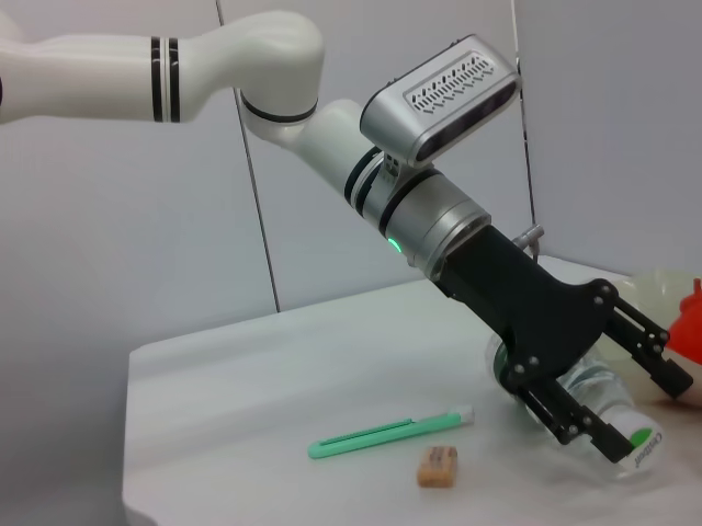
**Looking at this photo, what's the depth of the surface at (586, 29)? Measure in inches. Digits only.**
31.6

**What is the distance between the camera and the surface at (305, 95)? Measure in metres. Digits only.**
0.471

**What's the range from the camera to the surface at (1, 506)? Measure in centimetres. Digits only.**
83.7

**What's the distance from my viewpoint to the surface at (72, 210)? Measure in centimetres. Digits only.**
80.6

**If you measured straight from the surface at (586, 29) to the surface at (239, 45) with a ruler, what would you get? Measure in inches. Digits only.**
20.4

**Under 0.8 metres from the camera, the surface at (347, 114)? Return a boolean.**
true

